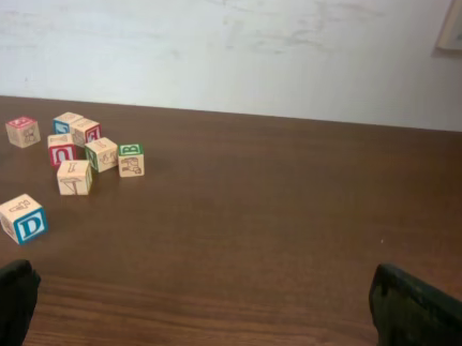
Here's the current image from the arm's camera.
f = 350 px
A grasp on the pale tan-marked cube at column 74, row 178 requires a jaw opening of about 1.4 inches.
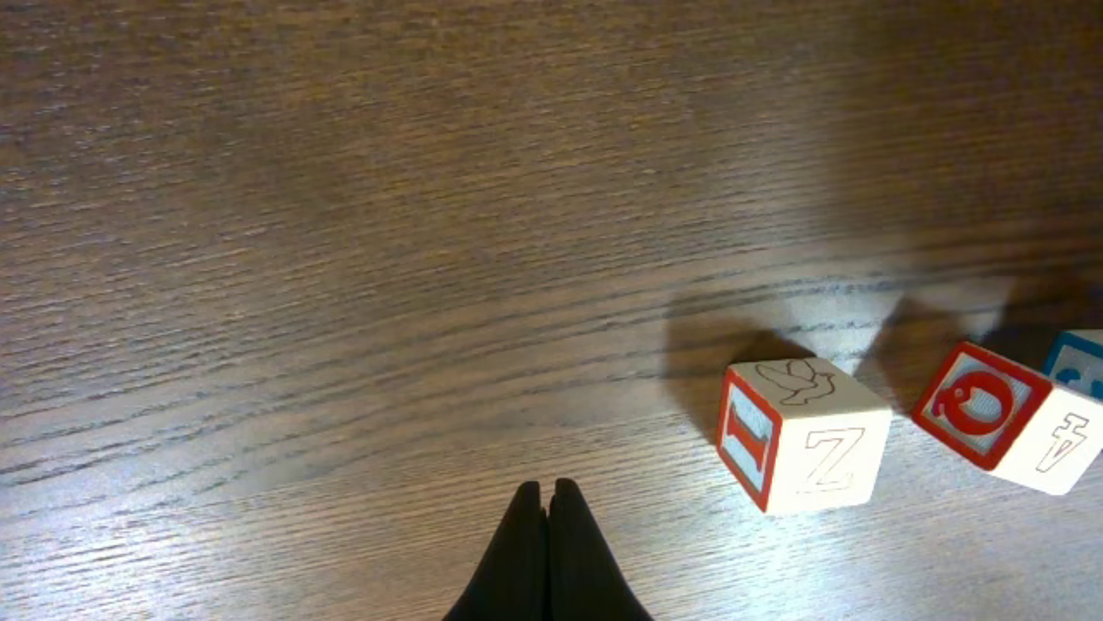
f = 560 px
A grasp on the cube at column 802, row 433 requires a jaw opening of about 1.7 inches.
